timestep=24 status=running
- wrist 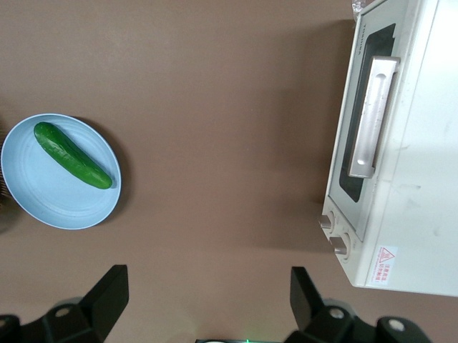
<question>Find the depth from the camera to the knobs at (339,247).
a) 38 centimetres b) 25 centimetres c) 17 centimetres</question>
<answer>a) 38 centimetres</answer>
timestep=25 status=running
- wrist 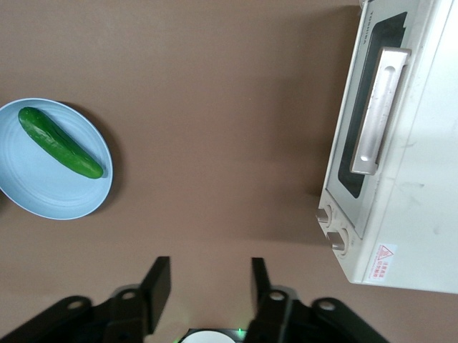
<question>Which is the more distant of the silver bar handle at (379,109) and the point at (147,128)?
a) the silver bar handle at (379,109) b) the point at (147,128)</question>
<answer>b) the point at (147,128)</answer>
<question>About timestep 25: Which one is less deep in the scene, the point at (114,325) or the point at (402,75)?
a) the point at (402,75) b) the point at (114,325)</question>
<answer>b) the point at (114,325)</answer>
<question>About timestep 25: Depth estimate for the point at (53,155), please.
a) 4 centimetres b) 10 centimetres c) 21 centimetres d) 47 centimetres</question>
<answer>d) 47 centimetres</answer>
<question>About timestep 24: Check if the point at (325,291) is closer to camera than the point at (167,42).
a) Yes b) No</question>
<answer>b) No</answer>
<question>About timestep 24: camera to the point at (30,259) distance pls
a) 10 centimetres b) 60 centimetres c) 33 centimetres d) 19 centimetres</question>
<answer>b) 60 centimetres</answer>
